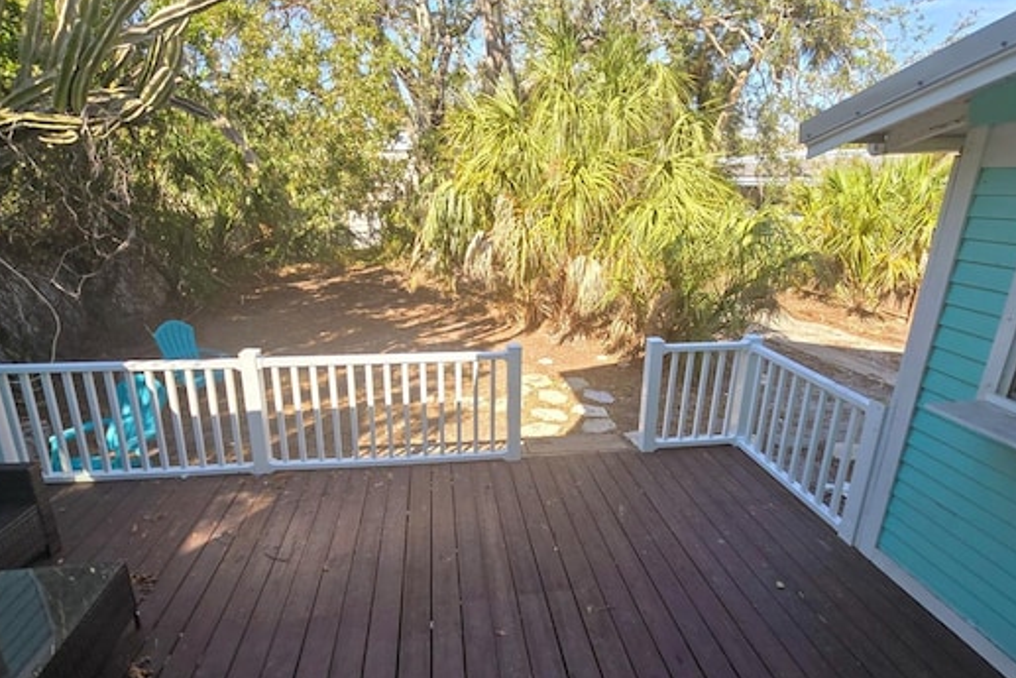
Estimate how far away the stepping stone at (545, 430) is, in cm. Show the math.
Edge pixels: (521, 430), (563, 428)
Actual size ~ 34.9 cm
Size in pixels = sqrt((563 - 521)**2 + (430 - 428)**2) = 42 px
Focal length ~ 550 px
Distance from the camera = focal length * actual size / size in pixels = 550 * 34.9 / 42 = 457.0 cm
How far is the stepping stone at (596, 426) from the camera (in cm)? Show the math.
Edge pixels: (580, 426), (616, 426)
Actual size ~ 30.3 cm
Size in pixels = 616 - 580 = 36 px
Distance from the camera = focal length * actual size / size in pixels = 550 * 30.3 / 36 = 462.9 cm
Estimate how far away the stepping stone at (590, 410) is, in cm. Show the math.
Edge pixels: (571, 411), (608, 411)
Actual size ~ 33.4 cm
Size in pixels = 608 - 571 = 37 px
Distance from the camera = focal length * actual size / size in pixels = 550 * 33.4 / 37 = 496.5 cm
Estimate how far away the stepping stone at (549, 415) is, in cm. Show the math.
Edge pixels: (530, 413), (568, 416)
Actual size ~ 34.2 cm
Size in pixels = sqrt((568 - 530)**2 + (416 - 413)**2) = 38 px
Distance from the camera = focal length * actual size / size in pixels = 550 * 34.2 / 38 = 495.0 cm
